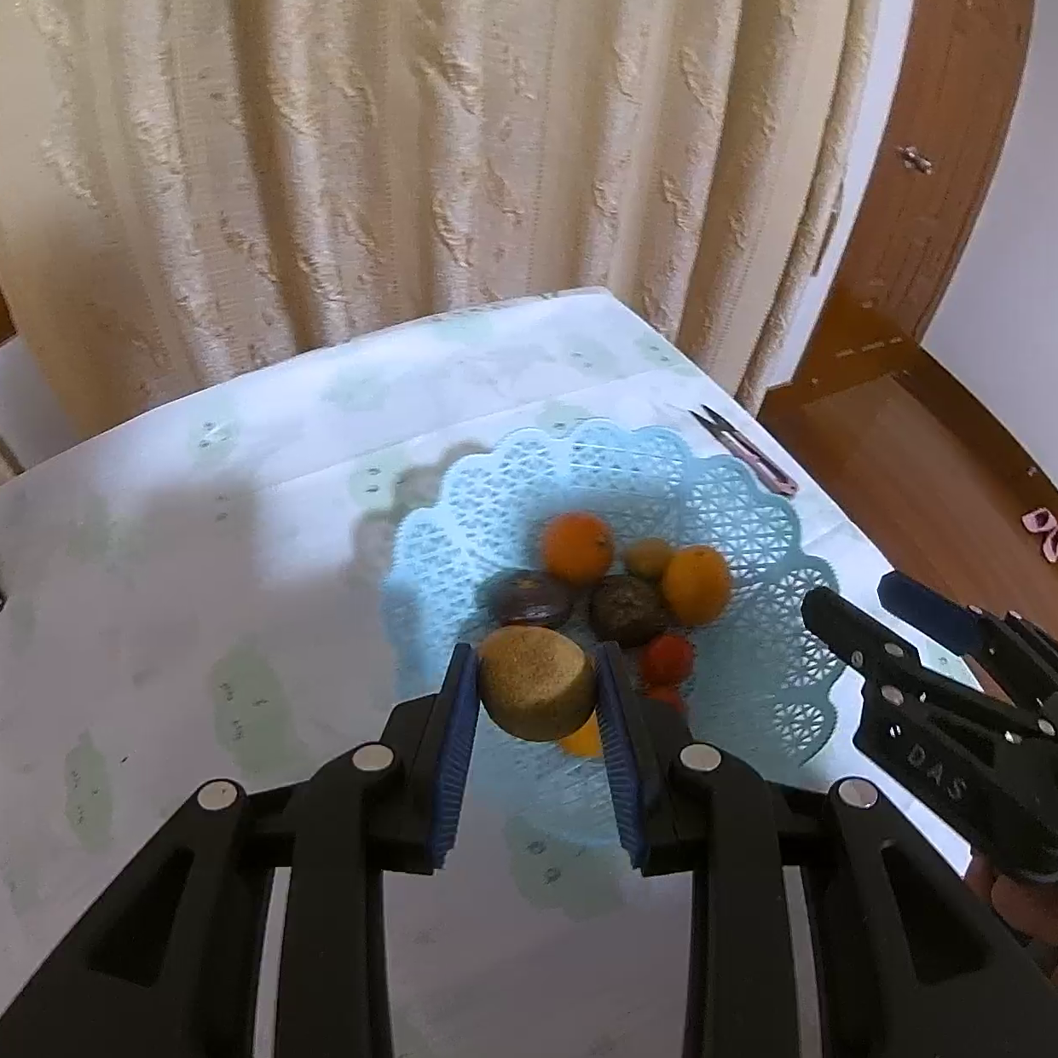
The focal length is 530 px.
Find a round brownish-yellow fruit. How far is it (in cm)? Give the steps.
Location: (534, 671)
Edge pixels: (533, 627), (540, 741)
Apparent span = √((540 − 533)² + (741 − 627)²) = 114 px
Real span ≈ 2.6 cm
Depth = focal length × real span ÷ apparent span = 530 × 2.6 ÷ 114 = 12.1 cm
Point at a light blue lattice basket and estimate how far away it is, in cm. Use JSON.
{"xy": [756, 694], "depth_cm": 23.0}
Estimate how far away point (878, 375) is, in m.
1.779
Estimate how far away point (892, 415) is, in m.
1.671
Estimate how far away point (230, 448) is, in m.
0.327
